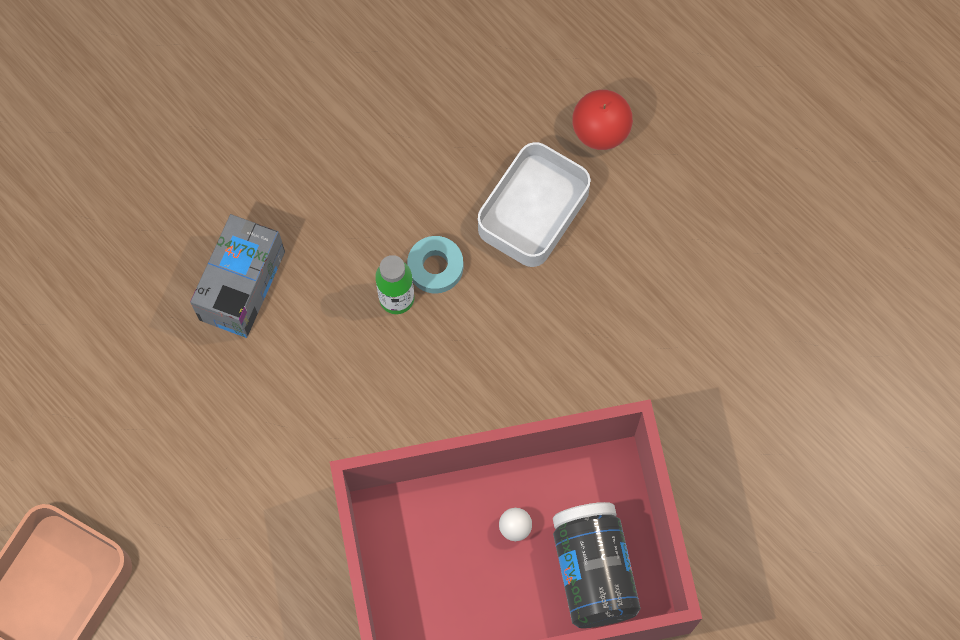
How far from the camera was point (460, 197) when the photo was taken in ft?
7.496

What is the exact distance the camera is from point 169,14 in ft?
7.762

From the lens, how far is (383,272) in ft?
6.995

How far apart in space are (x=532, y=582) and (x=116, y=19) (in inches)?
36.50

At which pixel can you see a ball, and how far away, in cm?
[515, 524], 211.2 cm

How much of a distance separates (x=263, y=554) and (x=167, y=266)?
392mm

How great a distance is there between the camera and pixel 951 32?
7.722ft

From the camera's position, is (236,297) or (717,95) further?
(717,95)

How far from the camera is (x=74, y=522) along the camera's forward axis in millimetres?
2107

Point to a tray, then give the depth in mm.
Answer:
(533, 204), 2278 mm

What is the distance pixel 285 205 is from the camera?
2.282 meters

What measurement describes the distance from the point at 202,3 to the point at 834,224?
34.64 inches

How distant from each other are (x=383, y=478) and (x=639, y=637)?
35.7 centimetres

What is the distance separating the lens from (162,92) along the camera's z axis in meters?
2.331

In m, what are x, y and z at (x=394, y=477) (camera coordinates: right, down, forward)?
(-0.103, 0.189, 2.140)

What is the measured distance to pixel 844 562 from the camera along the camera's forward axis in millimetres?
2139

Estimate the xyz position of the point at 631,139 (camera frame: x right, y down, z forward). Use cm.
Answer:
(19.6, -23.4, 230.9)

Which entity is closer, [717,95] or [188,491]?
[188,491]
